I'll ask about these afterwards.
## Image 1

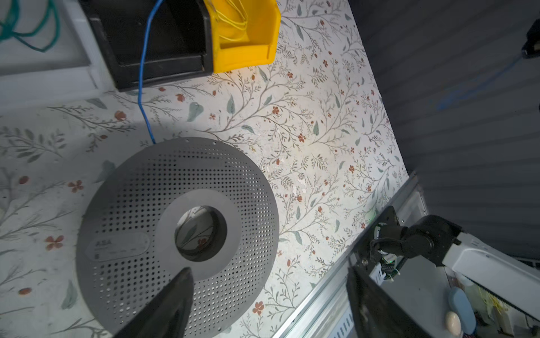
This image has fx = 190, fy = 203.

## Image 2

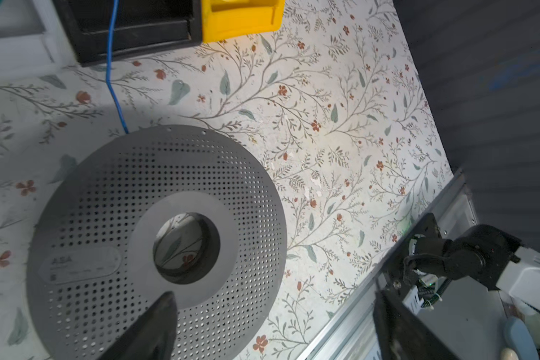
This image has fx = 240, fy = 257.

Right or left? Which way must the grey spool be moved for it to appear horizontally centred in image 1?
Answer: Right
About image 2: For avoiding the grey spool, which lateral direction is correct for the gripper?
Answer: Right
